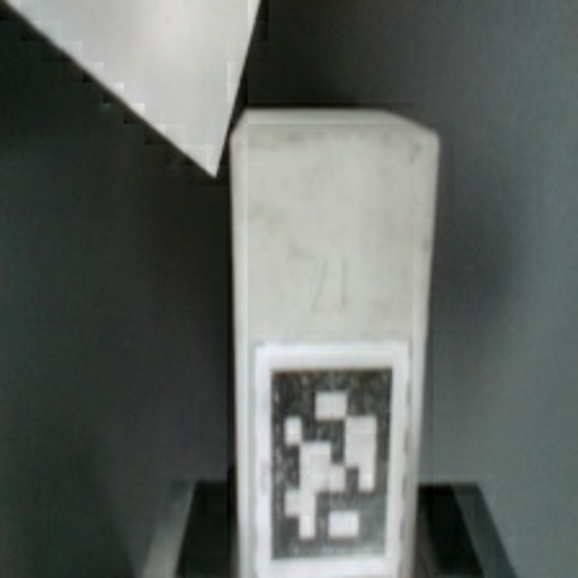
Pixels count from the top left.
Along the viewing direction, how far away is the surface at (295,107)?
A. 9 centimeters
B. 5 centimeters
A
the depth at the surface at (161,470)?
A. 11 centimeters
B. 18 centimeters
A
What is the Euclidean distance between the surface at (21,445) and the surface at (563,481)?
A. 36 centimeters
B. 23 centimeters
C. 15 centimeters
C
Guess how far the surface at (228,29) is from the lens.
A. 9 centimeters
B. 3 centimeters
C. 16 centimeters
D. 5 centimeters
A
